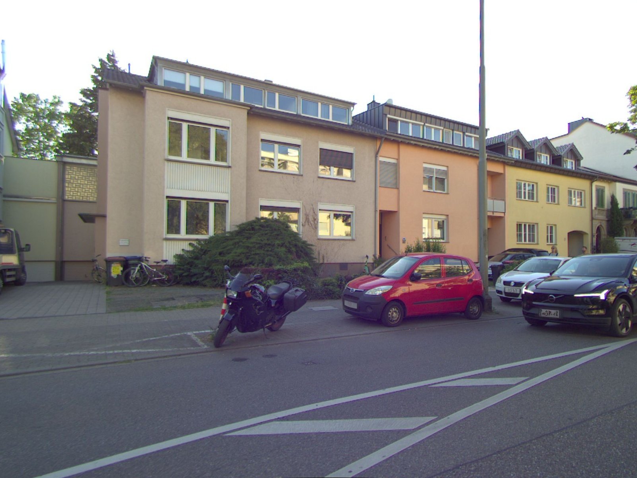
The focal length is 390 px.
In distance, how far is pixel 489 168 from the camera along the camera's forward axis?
88.7 feet

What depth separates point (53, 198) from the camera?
24.5 metres

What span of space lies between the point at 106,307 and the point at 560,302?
10317mm

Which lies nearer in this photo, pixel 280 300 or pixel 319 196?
pixel 280 300

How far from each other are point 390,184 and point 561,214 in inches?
682

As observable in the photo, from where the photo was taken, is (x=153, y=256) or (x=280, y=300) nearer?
(x=280, y=300)

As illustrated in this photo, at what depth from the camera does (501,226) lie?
27.4 metres

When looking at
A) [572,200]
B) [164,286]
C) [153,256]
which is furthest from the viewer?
[572,200]

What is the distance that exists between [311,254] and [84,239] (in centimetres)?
1684

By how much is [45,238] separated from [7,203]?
8.80 feet

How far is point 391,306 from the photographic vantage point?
27.2ft

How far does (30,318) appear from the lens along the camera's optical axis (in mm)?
8231

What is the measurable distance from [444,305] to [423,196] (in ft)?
52.0

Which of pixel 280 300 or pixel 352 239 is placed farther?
pixel 352 239

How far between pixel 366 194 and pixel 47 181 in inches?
765

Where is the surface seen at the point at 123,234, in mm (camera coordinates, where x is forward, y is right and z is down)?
(16261, -7899, -191)

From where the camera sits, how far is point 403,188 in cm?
2311

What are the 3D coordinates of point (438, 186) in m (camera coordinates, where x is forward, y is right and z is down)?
(25.22, 7.82, -3.26)

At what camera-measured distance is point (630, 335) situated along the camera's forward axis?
22.6 ft

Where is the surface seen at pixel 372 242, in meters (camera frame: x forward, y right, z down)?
(22.04, 3.05, 0.21)

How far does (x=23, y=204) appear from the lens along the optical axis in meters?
24.0

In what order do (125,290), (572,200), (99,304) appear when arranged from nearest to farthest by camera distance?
(99,304)
(125,290)
(572,200)

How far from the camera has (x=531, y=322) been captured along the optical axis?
27.3 ft
